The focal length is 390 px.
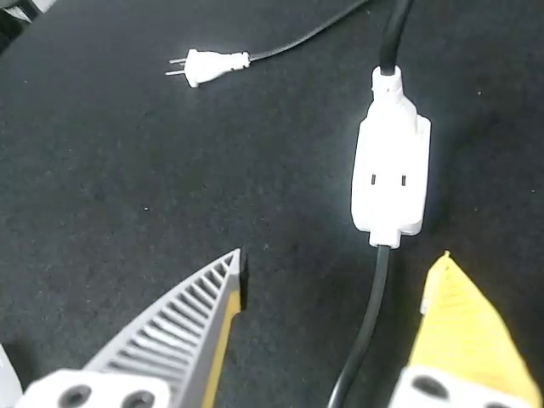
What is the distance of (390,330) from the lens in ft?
0.513

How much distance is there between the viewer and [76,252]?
8.95 inches

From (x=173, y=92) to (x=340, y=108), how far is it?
113 mm

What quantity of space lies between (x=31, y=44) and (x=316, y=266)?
0.324 metres

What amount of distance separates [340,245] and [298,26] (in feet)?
0.469

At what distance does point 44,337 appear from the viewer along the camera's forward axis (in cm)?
21.2

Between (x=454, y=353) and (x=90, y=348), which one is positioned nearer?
(x=454, y=353)

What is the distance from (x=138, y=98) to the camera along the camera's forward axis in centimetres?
26.4

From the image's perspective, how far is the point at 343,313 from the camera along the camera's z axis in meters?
0.165

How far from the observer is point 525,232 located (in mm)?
154

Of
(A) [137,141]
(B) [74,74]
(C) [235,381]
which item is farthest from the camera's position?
(B) [74,74]

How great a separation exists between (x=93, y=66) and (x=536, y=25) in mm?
283

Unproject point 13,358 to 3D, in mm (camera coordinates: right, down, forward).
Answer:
(-138, 88, 213)

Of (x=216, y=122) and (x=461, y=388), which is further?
(x=216, y=122)

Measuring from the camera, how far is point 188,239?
20.5cm

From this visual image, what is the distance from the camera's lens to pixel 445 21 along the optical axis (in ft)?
0.673

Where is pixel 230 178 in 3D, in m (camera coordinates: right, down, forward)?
(-0.018, -0.011, 0.211)

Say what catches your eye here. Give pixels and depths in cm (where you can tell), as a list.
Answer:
- white socket block (390,174): 15.1 cm
- black cable (371,307)
